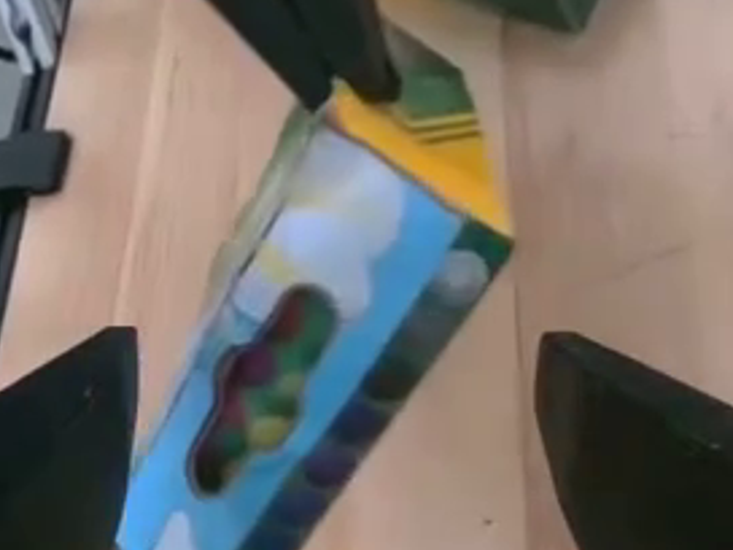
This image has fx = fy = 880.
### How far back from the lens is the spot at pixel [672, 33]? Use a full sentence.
The estimated depth of the spot at pixel [672, 33] from the camera is 24.3 centimeters.

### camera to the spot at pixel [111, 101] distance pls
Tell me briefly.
The depth of the spot at pixel [111, 101] is 34.3 centimeters.

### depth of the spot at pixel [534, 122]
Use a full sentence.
The spot at pixel [534, 122] is at a depth of 25.2 centimeters.

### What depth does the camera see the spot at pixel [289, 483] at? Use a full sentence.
Measured from the camera, the spot at pixel [289, 483] is 11.1 centimeters away.

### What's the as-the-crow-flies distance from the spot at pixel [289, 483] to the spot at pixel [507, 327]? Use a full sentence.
The straight-line distance between the spot at pixel [289, 483] and the spot at pixel [507, 327] is 13.2 centimeters.

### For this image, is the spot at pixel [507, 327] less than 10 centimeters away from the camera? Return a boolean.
False

